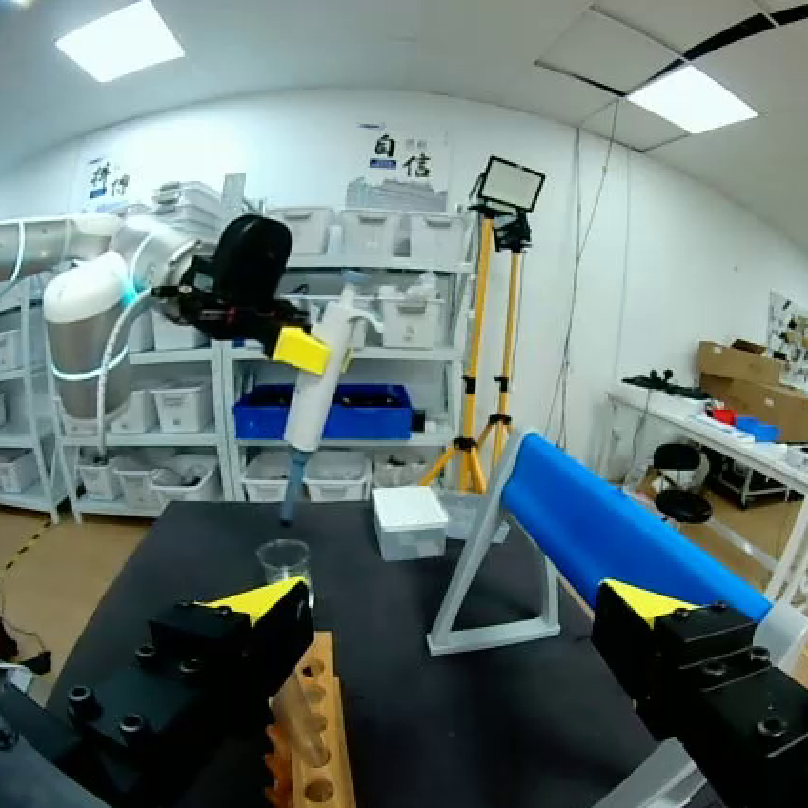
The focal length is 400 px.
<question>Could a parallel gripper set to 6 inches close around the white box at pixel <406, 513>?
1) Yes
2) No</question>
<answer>1)</answer>
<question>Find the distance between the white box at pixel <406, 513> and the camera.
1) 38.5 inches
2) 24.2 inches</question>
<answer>2)</answer>
